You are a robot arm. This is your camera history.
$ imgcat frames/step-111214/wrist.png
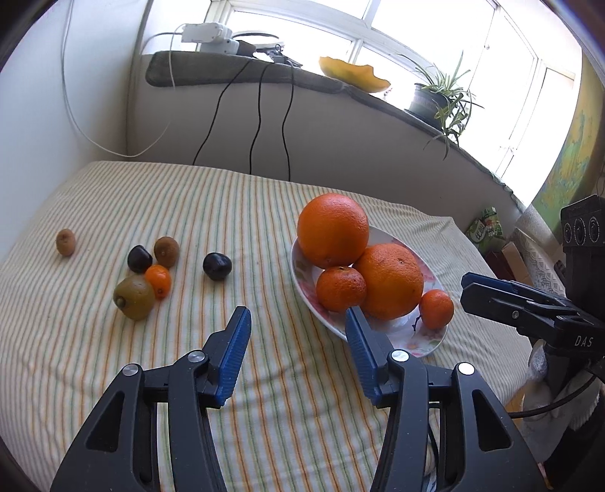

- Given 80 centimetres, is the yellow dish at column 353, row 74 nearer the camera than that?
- Yes.
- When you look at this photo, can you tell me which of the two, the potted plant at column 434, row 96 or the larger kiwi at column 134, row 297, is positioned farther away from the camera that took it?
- The potted plant, I'd say.
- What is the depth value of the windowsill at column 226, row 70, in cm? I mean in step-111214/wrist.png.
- That's 33.4 centimetres.
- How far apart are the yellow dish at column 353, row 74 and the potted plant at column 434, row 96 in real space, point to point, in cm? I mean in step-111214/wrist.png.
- Straight line: 22.9 centimetres.
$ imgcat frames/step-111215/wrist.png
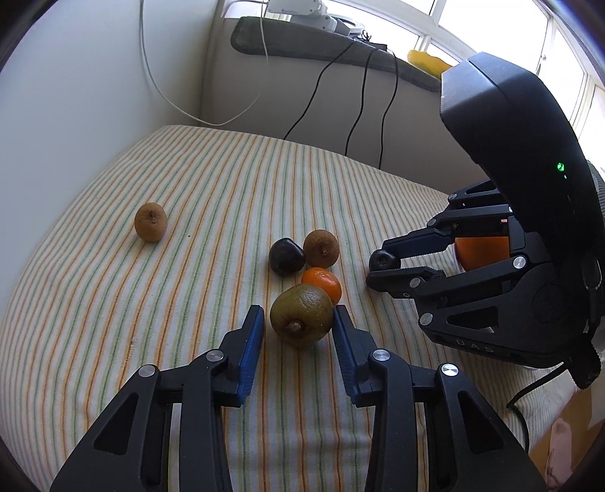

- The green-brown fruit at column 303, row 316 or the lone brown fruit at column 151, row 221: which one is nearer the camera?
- That would be the green-brown fruit.
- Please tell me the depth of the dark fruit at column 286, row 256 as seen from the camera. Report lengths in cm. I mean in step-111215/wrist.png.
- The dark fruit at column 286, row 256 sits about 14.3 centimetres away.
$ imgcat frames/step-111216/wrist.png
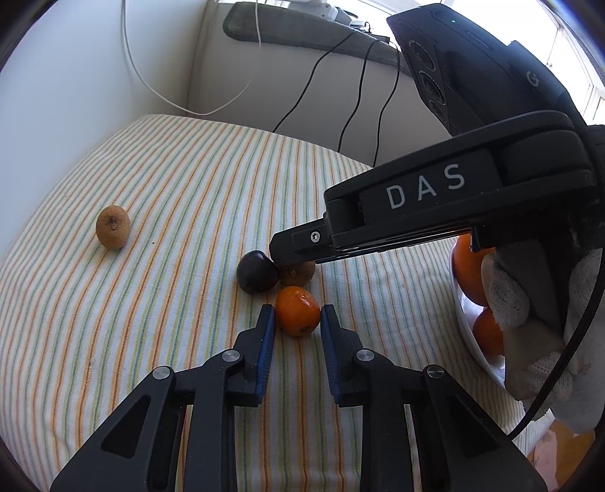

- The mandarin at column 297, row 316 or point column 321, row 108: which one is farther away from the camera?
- Point column 321, row 108 is more distant.
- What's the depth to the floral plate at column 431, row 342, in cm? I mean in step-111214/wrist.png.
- That's 16.9 centimetres.
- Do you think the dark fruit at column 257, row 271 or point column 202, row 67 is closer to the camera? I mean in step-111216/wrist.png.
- I'd say the dark fruit at column 257, row 271.
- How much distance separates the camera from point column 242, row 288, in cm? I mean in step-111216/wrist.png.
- Maybe 12.2 centimetres.
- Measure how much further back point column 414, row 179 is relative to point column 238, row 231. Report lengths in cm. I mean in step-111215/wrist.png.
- 31.9 centimetres behind.
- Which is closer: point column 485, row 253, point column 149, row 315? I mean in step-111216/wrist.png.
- It's point column 149, row 315.
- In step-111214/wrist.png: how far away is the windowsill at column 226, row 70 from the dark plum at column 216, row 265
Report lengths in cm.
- Close to 39.8 centimetres.
